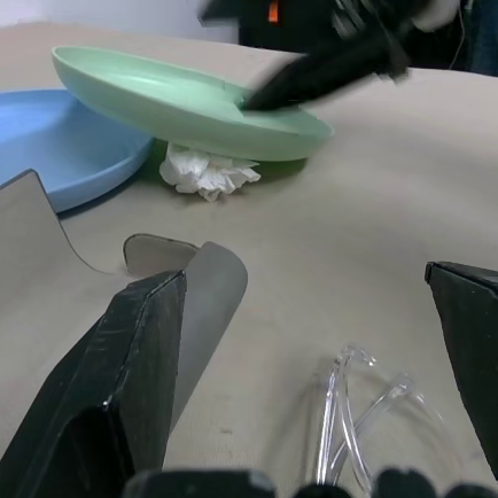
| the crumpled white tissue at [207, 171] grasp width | 26 mm |
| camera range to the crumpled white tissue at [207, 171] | 269 mm |
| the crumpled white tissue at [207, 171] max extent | 52 mm |
